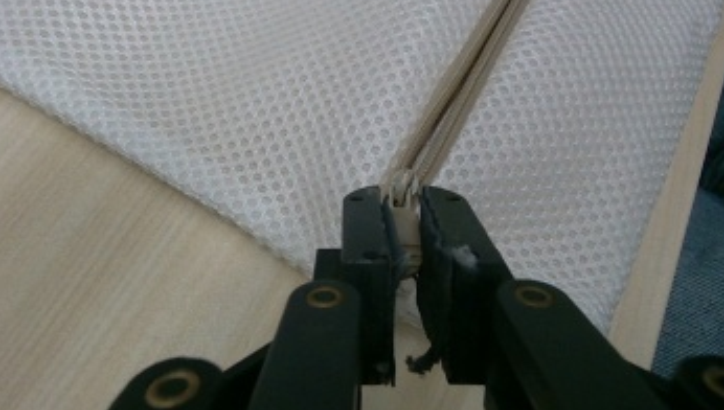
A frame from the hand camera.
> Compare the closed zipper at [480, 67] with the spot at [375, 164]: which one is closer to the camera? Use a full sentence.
The closed zipper at [480, 67] and the spot at [375, 164] differ in depth, and the closer of them is the spot at [375, 164].
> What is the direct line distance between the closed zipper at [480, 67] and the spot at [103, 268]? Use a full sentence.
Measured point to point, the closed zipper at [480, 67] and the spot at [103, 268] are 0.127 metres apart.
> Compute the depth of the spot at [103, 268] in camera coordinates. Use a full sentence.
Relative to the camera, the spot at [103, 268] sits at a depth of 0.127 metres.
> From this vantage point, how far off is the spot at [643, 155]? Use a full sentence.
The distance from the camera to the spot at [643, 155] is 0.140 metres.
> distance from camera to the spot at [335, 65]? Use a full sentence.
From the lens, the spot at [335, 65] is about 0.140 metres away.
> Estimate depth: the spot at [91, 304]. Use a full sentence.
Measured from the camera, the spot at [91, 304] is 0.124 metres away.
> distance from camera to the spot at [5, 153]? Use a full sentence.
The distance from the camera to the spot at [5, 153] is 0.135 metres.
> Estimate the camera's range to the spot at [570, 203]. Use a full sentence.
From where the picture was taken, the spot at [570, 203] is about 0.121 metres away.
